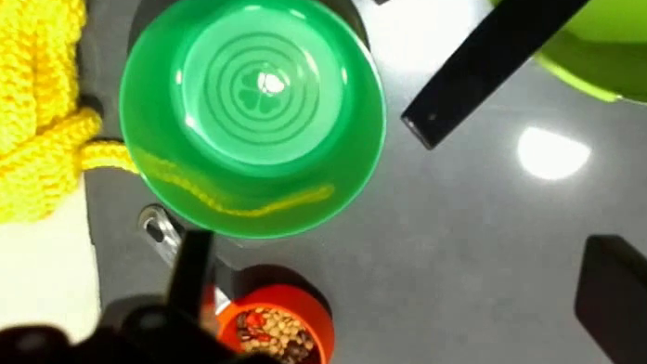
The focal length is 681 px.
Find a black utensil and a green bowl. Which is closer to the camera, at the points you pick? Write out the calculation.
Black utensil: at (544, 6), depth: about 22.7 cm
Green bowl: at (256, 145), depth: about 35.7 cm
Compare the depths: 22.7 < 35.7
Answer: black utensil
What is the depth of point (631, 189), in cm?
35.1
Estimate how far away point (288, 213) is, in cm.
34.0
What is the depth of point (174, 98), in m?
0.35
